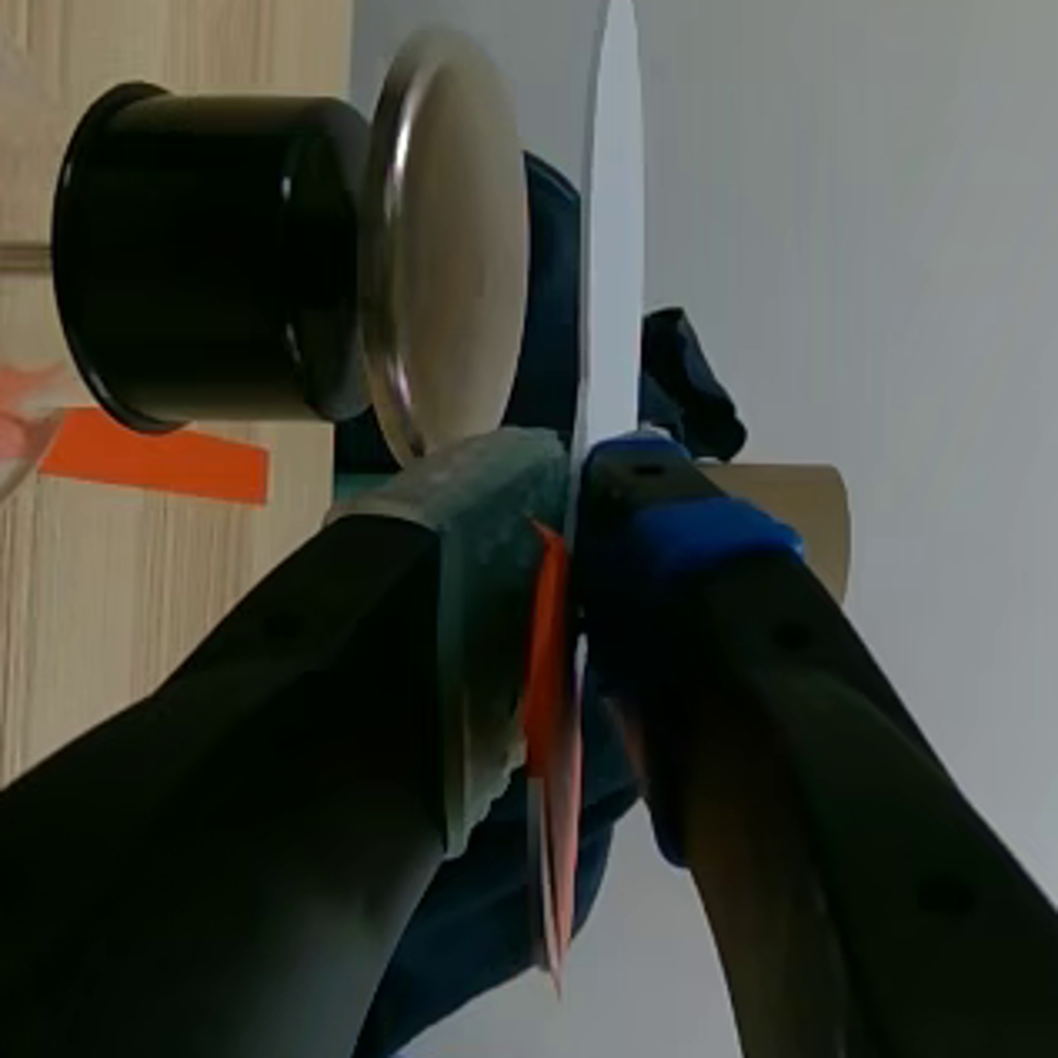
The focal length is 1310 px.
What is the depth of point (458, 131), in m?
0.14
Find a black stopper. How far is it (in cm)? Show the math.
Position in the image: (205, 208)
Opposite edges: (208, 98), (208, 418)
Size in pixels = 418 - 98 = 320 px
Actual size ≈ 3.4 cm
Distance = focal length × actual size / size in pixels = 1310 × 3.4 / 320 = 13.9 cm
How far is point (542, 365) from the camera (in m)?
0.58
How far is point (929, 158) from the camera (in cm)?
103.8
